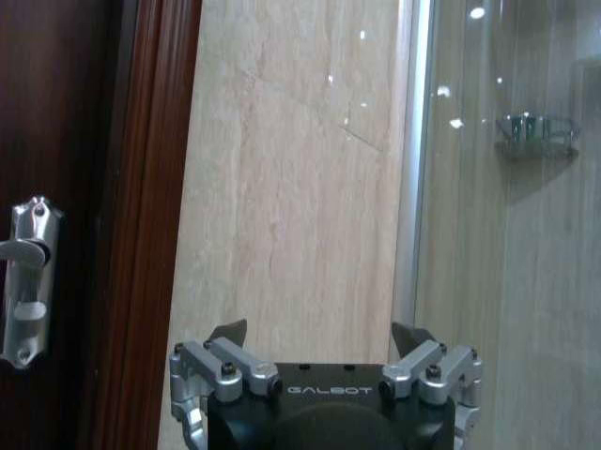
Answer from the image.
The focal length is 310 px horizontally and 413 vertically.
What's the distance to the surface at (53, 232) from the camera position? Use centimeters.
~34.9 cm
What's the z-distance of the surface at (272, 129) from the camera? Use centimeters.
~44.4 cm
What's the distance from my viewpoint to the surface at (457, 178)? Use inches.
~24.6 in
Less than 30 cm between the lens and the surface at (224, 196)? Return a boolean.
false
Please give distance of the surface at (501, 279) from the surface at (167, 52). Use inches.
~23.7 in
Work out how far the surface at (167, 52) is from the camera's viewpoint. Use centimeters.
~33.8 cm
